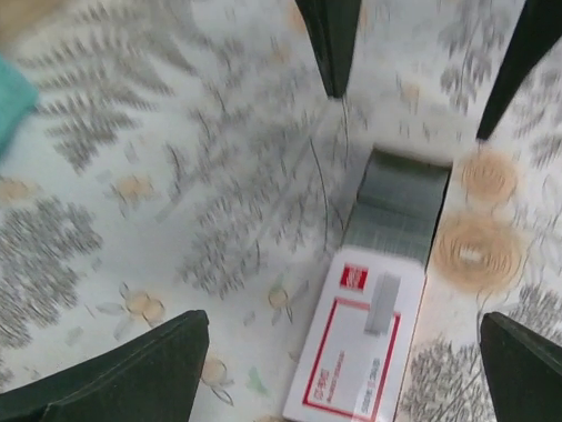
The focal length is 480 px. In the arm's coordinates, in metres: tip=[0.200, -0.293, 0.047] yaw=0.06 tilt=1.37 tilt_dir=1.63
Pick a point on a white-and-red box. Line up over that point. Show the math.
White-and-red box: pixel (341, 400)
Where the gripper would land: (345, 351)
Error right in the picture ≈ -0.002 m
Error up in the picture ≈ -0.018 m
Picture right, in the arm's axes = (cos(yaw), sin(yaw)) = (cos(0.06), sin(0.06)) = (0.998, 0.060)
Picture up, in the arm's axes = (-sin(yaw), cos(yaw)) = (-0.060, 0.998)
Move = error right × picture right + error up × picture up = -0.002 × (0.998, 0.060) + (-0.018) × (-0.060, 0.998) = (-0.001, -0.018) m
Goal = tip + move = (0.200, -0.293) + (-0.001, -0.018) = (0.199, -0.311) m
Distance to move = √((-0.001)² + (-0.018)²) = 0.018 m
Already lined up (within 0.02 m)? 0.018 < 0.02, so yes
